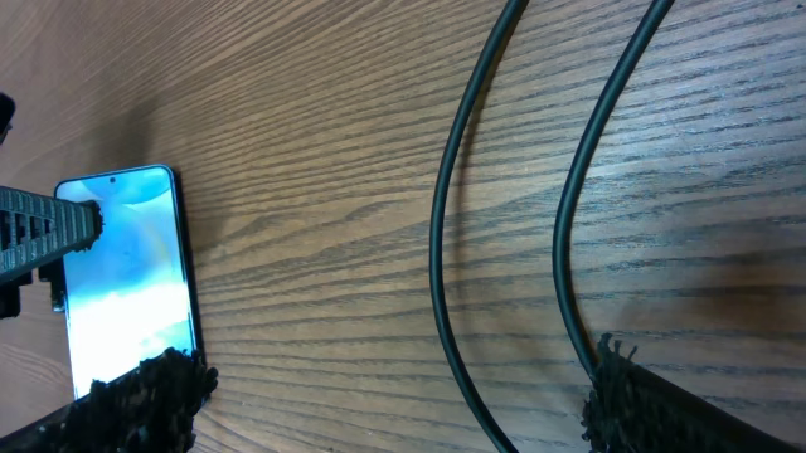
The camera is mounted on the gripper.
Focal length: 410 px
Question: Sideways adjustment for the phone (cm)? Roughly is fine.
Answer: Left: 17 cm.

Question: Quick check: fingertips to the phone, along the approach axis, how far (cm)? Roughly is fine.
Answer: Roughly 14 cm.

